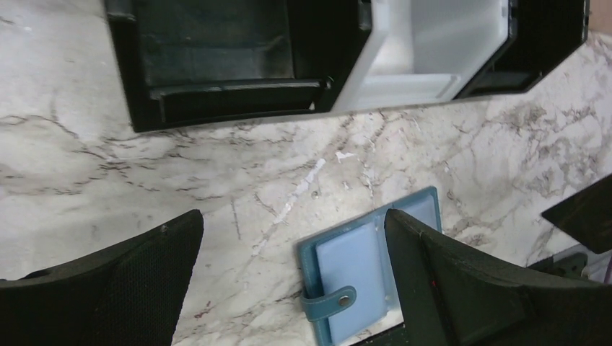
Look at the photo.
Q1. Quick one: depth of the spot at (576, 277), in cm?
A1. 45 cm

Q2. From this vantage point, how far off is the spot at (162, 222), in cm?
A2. 20 cm

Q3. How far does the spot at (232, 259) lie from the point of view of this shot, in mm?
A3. 222 mm

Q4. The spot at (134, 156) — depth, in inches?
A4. 7 in

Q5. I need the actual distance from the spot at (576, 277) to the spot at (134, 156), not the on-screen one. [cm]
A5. 58 cm

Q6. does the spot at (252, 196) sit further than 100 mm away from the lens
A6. yes

